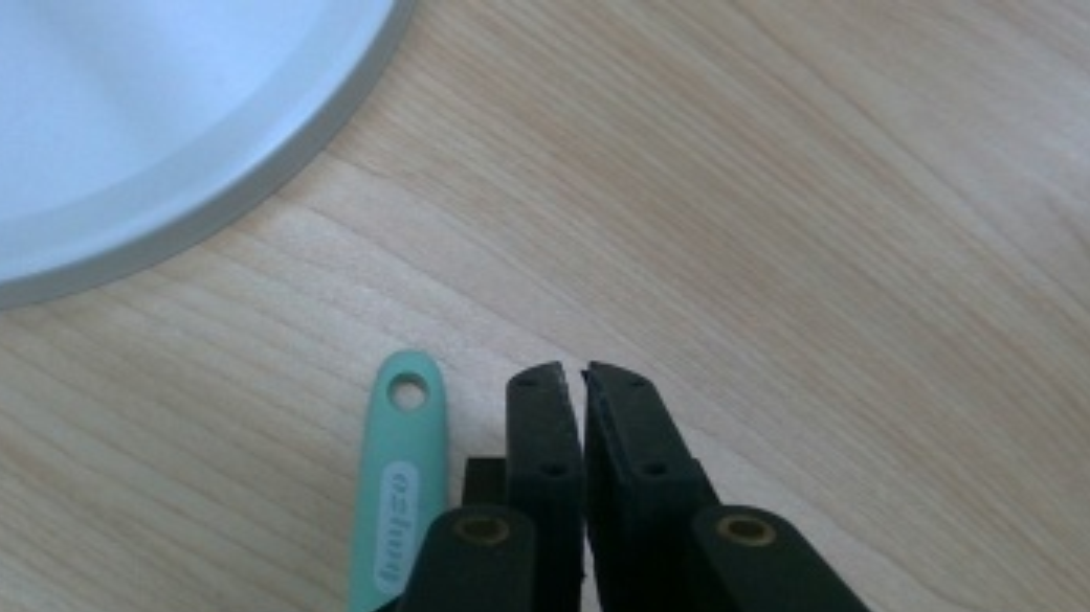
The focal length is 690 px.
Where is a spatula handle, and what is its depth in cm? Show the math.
Pixel: (397, 472)
Edge pixels: (360, 484), (447, 493)
Span in pixels = √((447 - 360)² + (493 - 484)²) = 87 px
Actual span ≈ 1.7 cm
Distance = focal length · actual span / span in pixels = 690 · 1.7 / 87 = 13.5 cm
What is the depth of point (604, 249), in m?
0.153
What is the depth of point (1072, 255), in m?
0.165
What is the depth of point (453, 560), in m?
0.065
